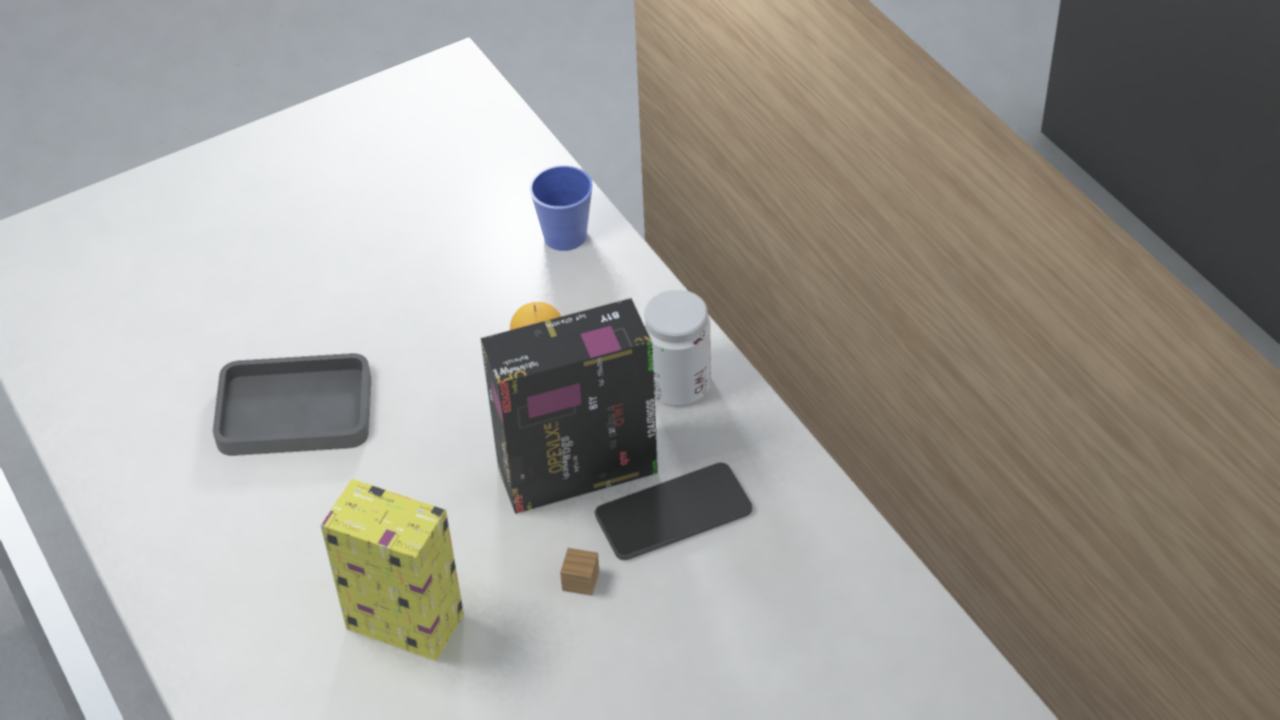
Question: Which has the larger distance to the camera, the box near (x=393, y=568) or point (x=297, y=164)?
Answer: Point (x=297, y=164)

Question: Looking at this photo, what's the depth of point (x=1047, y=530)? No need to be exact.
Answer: 2.3 m

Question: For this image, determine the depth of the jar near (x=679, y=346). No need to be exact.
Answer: 2.1 m

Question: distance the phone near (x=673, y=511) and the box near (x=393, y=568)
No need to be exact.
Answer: 0.3 m

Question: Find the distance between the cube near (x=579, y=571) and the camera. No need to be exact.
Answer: 2.0 m

